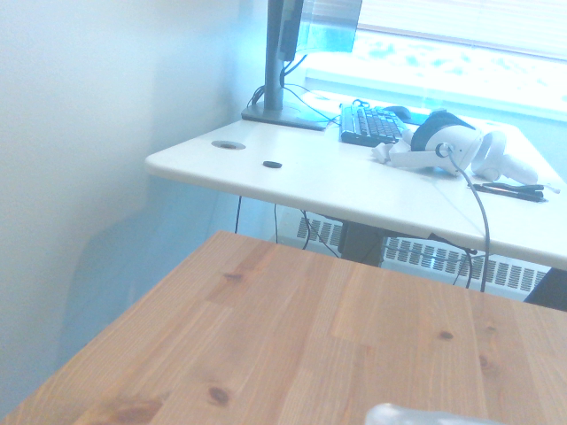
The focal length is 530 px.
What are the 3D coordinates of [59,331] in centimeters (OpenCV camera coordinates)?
(-37.7, 19.3, 92.2)

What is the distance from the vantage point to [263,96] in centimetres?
141.3

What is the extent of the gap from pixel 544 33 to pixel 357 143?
1.20m

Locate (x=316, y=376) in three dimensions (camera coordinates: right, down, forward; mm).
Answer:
(29, 129, 439)

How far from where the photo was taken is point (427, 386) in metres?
0.45

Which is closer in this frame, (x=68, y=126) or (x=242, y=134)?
(x=68, y=126)

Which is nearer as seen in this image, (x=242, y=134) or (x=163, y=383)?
(x=163, y=383)

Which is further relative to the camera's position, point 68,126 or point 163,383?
point 68,126

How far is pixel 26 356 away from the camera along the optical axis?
0.85 meters

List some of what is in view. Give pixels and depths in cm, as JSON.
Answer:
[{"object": "headset", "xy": [448, 142], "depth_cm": 101.4}, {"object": "white desk", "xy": [292, 177], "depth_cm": 92.4}, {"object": "keyboard", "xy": [370, 126], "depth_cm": 130.4}]

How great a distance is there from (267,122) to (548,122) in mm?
1319

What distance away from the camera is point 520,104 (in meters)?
2.08

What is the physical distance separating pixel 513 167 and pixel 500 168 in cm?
2.3

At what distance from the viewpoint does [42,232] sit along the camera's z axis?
81.0 centimetres

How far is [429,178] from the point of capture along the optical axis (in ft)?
3.40

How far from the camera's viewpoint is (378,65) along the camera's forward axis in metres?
2.19

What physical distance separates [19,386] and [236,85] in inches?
34.15

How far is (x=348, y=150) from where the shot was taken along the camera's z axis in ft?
3.80
